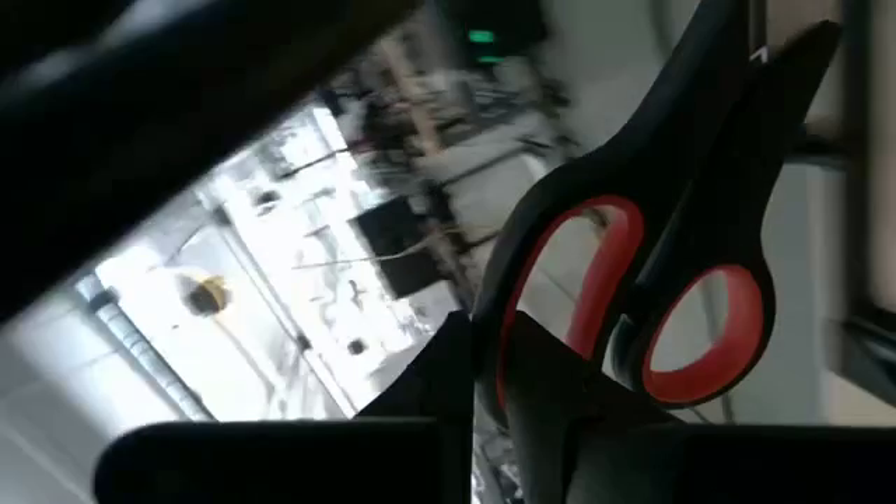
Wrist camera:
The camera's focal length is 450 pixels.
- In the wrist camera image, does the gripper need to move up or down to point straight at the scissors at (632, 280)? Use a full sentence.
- In my own camera frame, to point at the scissors at (632, 280) I have to go up.
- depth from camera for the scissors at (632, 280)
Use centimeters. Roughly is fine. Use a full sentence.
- The depth of the scissors at (632, 280) is 11 centimetres.
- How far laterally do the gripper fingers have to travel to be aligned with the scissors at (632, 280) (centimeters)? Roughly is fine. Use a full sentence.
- The sideways correction needed to align the end effector with the scissors at (632, 280) is 3 centimetres right.
